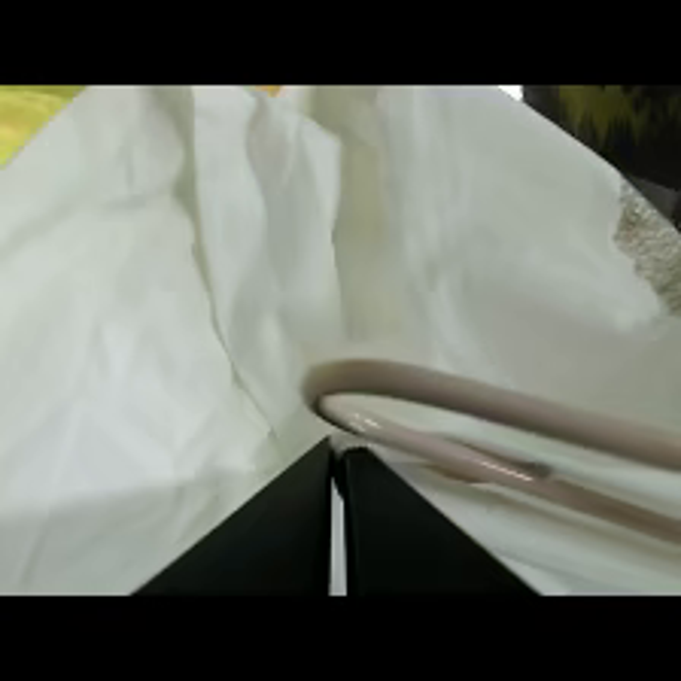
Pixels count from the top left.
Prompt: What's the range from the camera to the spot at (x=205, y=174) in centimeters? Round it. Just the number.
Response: 27

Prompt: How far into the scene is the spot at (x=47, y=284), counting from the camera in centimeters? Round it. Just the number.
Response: 24

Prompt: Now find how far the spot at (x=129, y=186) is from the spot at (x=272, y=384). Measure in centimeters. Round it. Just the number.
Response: 10

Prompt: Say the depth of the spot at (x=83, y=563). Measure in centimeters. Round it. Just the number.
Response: 26

